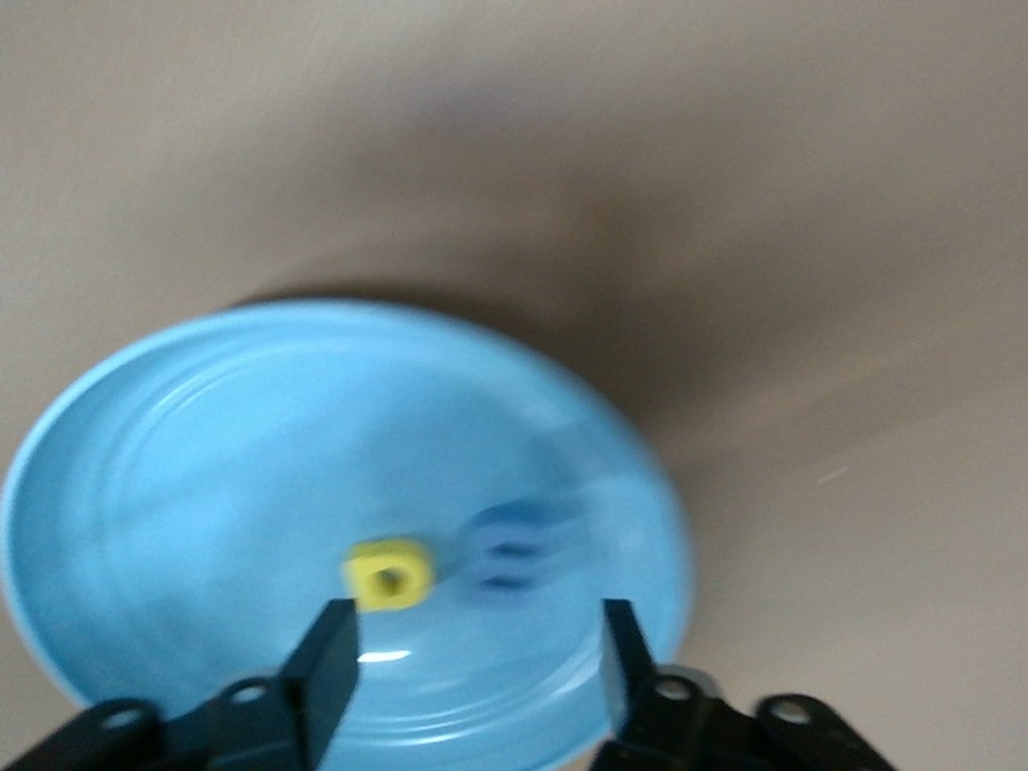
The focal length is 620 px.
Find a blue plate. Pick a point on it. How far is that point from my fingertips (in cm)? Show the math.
Where the fingertips would meet: at (479, 627), depth ≈ 16.4 cm
Blue plate: at (190, 497), depth ≈ 18.8 cm
Forward = object depth - fingertip depth = 18.8 - 16.4 = 2.4 cm
Right of the fingertips ≈ -8.9 cm
Down from the fingertips ≈ -3.1 cm
Total distance = sqrt(forward^2 + right^2 + down^2) = sqrt(2.4^2 + (-8.9)^2 + (-3.1)^2) = 9.7 cm
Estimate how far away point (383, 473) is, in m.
0.188
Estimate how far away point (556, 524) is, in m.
0.195
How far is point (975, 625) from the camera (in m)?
0.234
